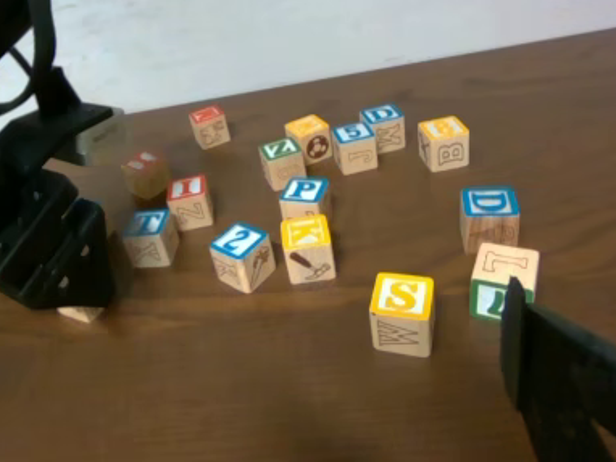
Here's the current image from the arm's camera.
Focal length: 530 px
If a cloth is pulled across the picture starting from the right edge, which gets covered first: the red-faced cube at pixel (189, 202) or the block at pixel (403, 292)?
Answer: the block
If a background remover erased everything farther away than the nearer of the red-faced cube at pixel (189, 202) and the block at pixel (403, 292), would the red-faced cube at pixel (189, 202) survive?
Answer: no
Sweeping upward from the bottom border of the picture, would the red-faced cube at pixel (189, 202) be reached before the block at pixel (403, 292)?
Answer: no
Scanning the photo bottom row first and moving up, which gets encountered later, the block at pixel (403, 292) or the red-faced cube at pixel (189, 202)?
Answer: the red-faced cube
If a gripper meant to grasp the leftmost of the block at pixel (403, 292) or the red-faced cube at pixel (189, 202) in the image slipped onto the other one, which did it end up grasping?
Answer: the block
